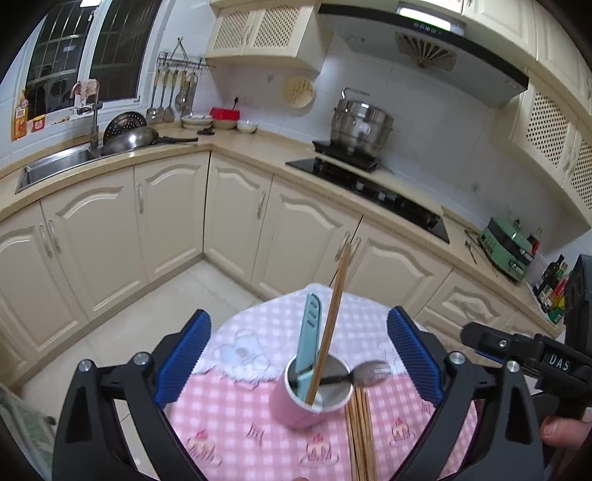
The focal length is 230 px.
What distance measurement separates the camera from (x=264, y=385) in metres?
0.292

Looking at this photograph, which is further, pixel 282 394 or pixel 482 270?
pixel 482 270

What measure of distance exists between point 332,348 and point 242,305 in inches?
38.45

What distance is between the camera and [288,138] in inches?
55.11

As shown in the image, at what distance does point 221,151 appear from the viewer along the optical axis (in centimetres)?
99.7

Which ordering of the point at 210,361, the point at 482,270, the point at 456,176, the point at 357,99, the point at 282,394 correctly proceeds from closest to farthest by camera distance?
the point at 282,394 → the point at 210,361 → the point at 482,270 → the point at 357,99 → the point at 456,176

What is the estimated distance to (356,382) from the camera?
0.218 metres

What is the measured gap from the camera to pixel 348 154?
933 millimetres

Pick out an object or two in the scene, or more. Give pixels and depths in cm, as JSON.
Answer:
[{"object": "pale blue knife sheath", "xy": [310, 329], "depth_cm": 23.7}, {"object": "pink checked tablecloth", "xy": [229, 418], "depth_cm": 23.4}, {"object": "pink cup", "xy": [297, 416], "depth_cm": 20.7}, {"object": "wooden chopstick", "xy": [331, 318], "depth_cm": 24.2}, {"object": "grey spork", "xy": [365, 374], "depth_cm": 21.7}]

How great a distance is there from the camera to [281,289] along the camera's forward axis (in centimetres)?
118.5

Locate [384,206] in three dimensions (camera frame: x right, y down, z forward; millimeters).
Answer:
(337, -161, 838)

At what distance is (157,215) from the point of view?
0.936 metres

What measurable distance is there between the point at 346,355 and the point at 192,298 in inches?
42.39

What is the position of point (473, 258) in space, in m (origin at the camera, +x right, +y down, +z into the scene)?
(0.704, 0.044, 0.716)

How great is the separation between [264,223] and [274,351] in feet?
2.527

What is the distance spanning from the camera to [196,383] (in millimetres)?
261

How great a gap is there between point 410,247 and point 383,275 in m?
0.162

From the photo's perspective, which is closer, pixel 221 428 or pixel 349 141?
pixel 221 428
